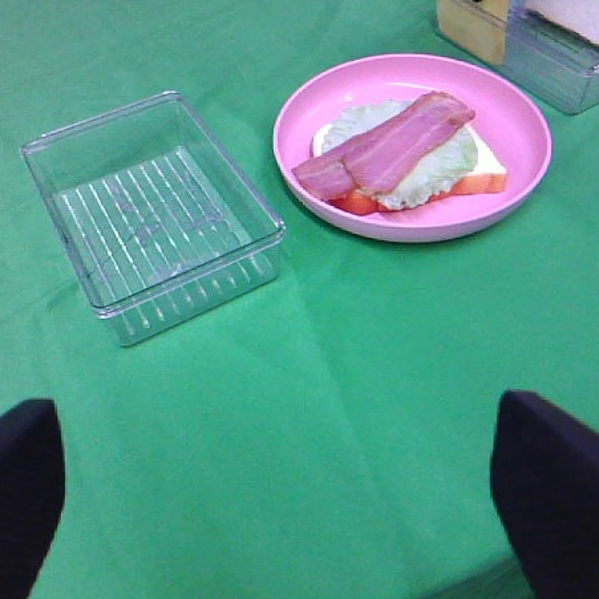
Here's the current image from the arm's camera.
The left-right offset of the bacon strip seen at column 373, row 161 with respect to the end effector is 8.0 cm to the right.
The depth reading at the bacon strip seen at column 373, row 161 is 49.1 cm.
